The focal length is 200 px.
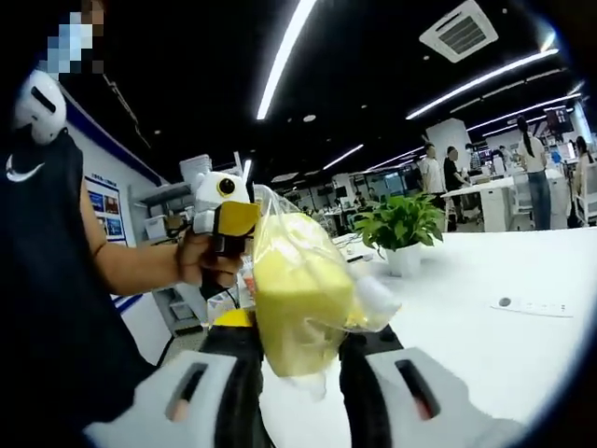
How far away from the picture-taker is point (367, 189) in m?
5.532

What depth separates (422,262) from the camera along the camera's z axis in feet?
2.360

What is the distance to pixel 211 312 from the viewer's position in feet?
3.623

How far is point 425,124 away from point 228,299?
5.609 metres

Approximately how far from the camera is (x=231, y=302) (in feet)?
3.833

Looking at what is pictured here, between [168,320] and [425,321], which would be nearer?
[425,321]

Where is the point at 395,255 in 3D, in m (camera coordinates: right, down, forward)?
(0.355, 0.130, 0.667)

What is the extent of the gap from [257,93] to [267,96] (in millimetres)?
169

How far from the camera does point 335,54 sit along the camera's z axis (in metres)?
1.677

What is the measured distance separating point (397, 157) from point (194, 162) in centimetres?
518.2

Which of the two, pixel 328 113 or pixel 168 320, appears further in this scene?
pixel 328 113

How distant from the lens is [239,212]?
145 millimetres

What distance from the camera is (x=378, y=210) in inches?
26.73

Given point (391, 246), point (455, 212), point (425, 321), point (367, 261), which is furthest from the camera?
point (455, 212)

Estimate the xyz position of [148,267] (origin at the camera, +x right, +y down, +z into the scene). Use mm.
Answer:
(-245, 76, 241)

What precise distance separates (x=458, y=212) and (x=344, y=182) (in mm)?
3452

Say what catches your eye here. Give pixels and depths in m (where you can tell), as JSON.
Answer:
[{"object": "yellow silicone block", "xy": [297, 289]}, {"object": "potted plant", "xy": [403, 226], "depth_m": 0.624}, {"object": "clear plastic bag", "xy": [371, 303]}, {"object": "white table", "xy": [485, 355]}]

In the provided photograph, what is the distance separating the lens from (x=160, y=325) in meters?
1.743
